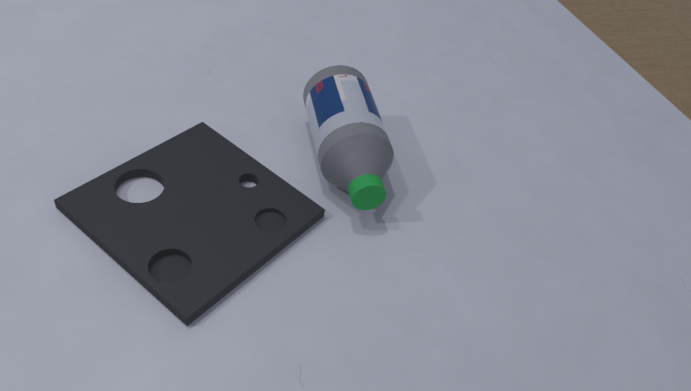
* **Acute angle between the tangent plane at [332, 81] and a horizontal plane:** 22°
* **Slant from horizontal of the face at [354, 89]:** 8°
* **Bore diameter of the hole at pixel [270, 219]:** 1.0 inches
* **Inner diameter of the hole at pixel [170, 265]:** 1.2 inches
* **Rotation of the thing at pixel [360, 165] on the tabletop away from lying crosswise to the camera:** 78°
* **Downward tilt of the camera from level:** 45°
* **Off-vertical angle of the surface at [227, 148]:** 90°
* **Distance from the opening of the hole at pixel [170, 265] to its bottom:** 0.3 inches
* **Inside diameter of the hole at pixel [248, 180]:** 0.7 inches
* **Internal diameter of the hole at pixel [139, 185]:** 1.5 inches
